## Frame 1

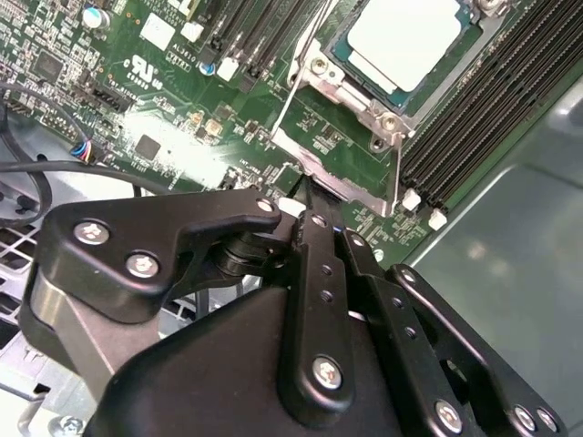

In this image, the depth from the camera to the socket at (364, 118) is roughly 0.188 metres.
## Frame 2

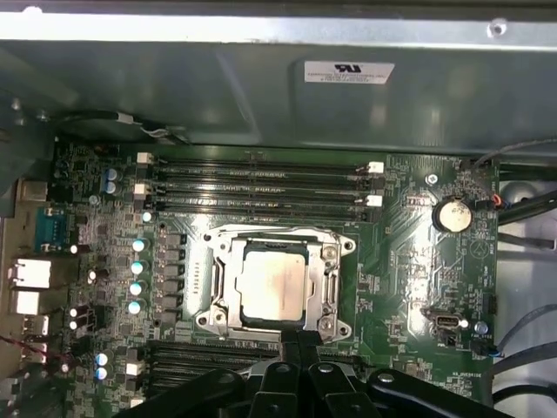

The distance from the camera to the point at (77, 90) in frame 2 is 0.156 metres.
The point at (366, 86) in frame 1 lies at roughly 0.182 metres from the camera.
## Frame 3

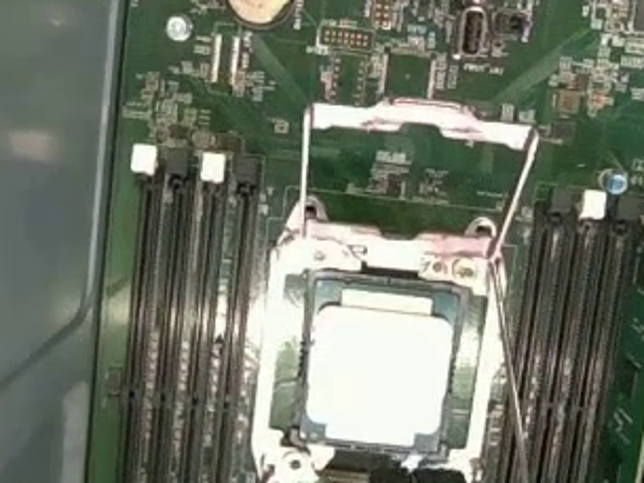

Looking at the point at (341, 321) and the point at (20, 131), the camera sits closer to the point at (20, 131).
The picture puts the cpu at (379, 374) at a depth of 0.270 metres.
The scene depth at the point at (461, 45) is 0.249 metres.
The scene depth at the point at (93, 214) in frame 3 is 0.263 metres.
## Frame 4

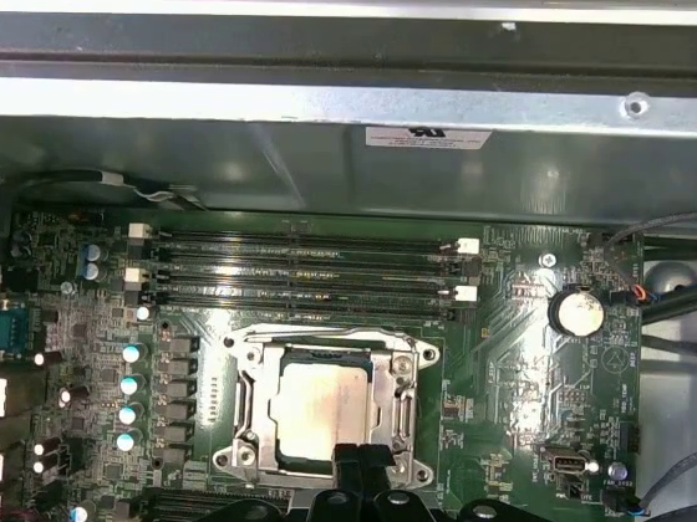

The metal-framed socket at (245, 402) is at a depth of 0.228 metres.
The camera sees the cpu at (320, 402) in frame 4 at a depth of 0.223 metres.
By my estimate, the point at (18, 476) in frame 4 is 0.226 metres from the camera.
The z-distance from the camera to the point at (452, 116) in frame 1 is 0.192 metres.
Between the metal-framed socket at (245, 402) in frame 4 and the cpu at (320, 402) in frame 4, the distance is 0.036 metres.
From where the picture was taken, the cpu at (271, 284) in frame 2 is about 0.224 metres away.
